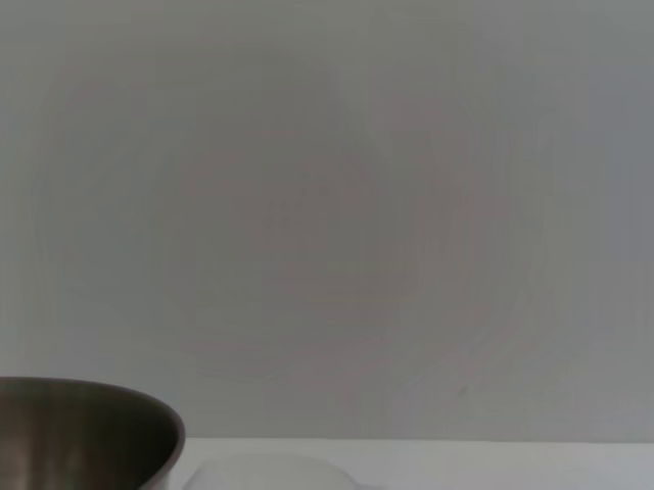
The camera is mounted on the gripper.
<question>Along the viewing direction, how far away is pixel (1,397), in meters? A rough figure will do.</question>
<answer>It's 0.31 meters away.</answer>
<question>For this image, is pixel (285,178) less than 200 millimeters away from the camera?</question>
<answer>No</answer>
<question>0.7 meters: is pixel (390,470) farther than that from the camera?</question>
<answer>No</answer>
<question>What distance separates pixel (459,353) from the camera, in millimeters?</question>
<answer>That's 473 millimeters.</answer>
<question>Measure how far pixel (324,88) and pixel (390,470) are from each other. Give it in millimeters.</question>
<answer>~278 millimeters</answer>
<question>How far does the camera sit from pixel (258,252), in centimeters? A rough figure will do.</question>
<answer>Approximately 46 centimeters.</answer>
